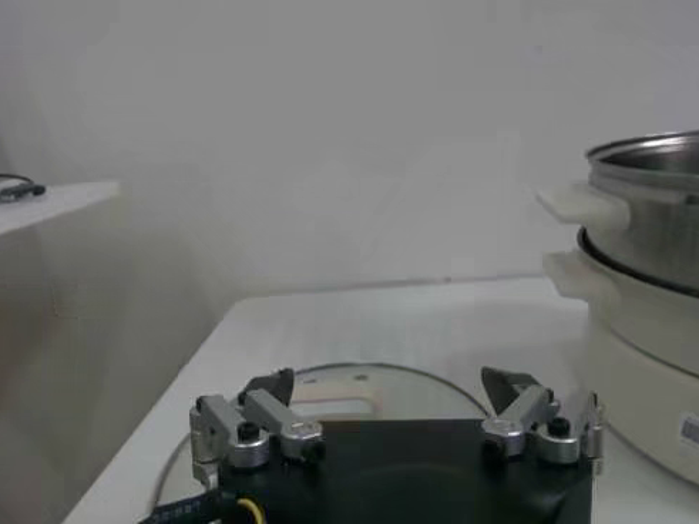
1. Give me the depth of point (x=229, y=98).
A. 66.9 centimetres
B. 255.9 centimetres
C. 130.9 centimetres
A
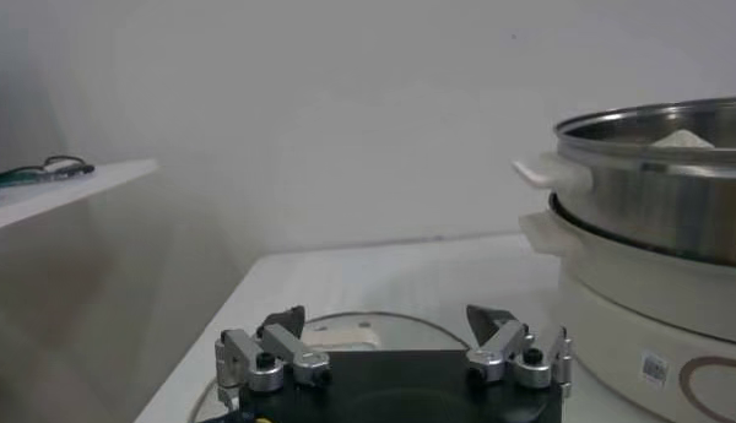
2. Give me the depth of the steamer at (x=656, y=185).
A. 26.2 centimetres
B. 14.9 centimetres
A
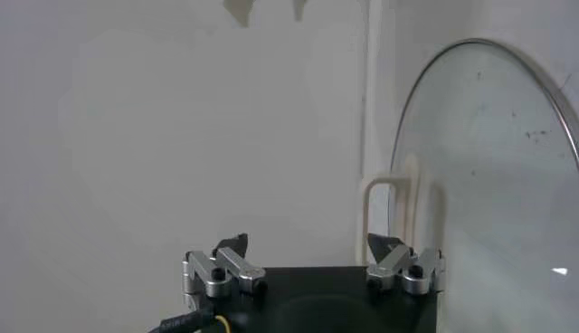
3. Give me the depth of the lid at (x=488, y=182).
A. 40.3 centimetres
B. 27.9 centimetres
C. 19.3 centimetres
C
